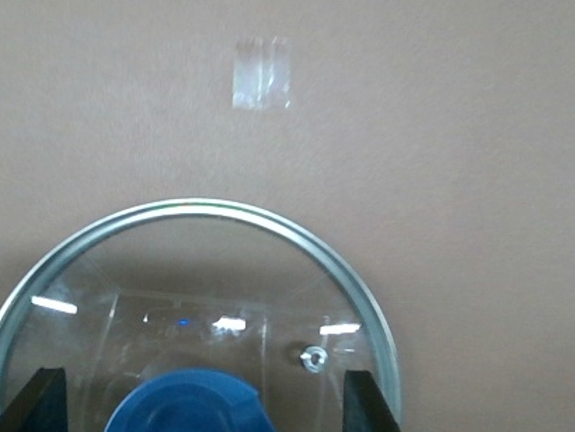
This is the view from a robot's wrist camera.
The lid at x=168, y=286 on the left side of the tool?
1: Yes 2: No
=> 1
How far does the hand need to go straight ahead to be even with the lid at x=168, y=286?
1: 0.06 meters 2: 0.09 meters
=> 1
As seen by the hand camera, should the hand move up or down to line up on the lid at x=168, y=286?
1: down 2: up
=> 2
